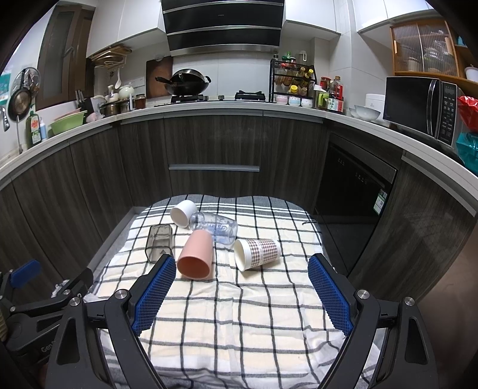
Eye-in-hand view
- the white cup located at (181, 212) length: 85 millimeters
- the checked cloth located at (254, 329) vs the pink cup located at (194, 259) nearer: The checked cloth
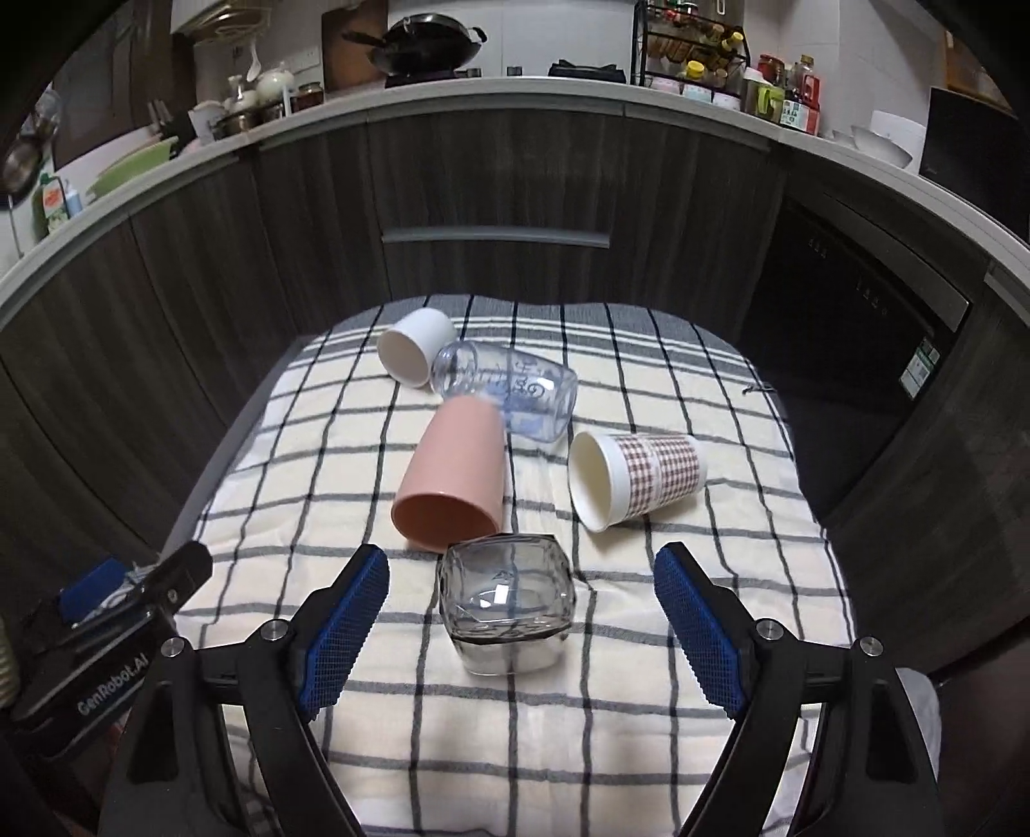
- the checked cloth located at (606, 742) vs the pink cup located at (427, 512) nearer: The checked cloth
